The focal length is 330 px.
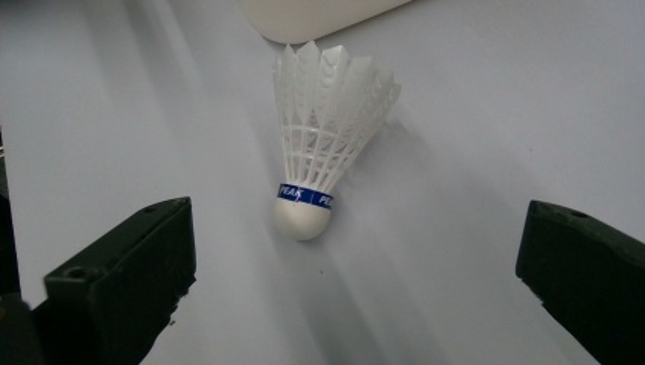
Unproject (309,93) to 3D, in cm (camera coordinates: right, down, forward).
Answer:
(-0.5, -3.7, 13.8)

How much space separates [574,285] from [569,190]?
4.33 inches

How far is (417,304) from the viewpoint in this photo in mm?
143

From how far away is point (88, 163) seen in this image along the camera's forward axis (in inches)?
7.46

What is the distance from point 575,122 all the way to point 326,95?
138 millimetres

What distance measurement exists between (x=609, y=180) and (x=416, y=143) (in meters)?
0.092

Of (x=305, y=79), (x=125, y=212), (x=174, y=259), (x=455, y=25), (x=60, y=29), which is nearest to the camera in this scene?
(x=174, y=259)

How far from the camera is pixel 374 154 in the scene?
17.6 cm

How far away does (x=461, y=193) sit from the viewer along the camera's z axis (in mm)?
162

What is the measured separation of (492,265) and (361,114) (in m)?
0.089

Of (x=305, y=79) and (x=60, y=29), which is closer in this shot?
(x=305, y=79)

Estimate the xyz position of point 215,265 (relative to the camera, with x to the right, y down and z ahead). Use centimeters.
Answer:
(-5.1, 4.0, 15.9)

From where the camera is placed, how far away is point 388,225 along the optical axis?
0.159 meters

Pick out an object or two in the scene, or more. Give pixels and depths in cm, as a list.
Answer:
- white feathered shuttlecock (323, 130): 13.8 cm

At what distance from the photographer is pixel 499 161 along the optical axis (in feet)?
0.550

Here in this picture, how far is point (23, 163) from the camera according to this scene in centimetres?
19.3

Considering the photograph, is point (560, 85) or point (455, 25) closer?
point (560, 85)

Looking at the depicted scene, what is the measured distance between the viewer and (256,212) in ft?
0.552
